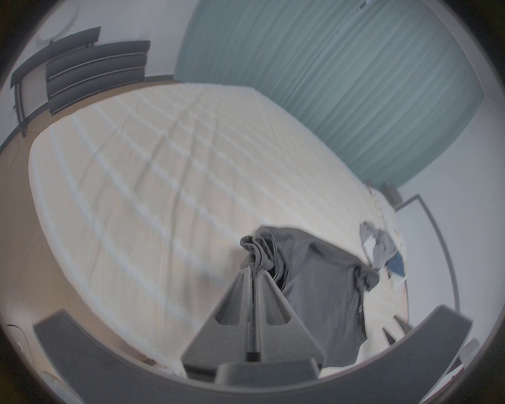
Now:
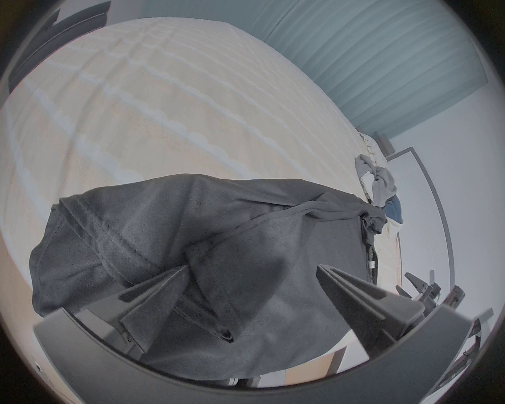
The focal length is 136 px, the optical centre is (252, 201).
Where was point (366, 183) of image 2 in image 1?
[367, 249]
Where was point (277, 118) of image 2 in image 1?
[296, 214]
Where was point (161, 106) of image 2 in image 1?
[227, 220]
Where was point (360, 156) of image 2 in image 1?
[365, 222]
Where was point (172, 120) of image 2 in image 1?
[235, 232]
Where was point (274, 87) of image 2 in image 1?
[295, 177]
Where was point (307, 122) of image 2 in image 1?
[319, 207]
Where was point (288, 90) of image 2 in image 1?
[305, 175]
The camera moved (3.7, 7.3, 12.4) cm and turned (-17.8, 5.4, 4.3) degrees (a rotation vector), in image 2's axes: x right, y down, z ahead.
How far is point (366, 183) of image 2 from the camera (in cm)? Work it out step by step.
In image 1: (367, 249)
Lens distortion: too large to triangulate
Depth ≈ 40.1 cm
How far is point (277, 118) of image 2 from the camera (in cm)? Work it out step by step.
In image 1: (296, 214)
Lens distortion: too large to triangulate
Depth ≈ 23.3 cm
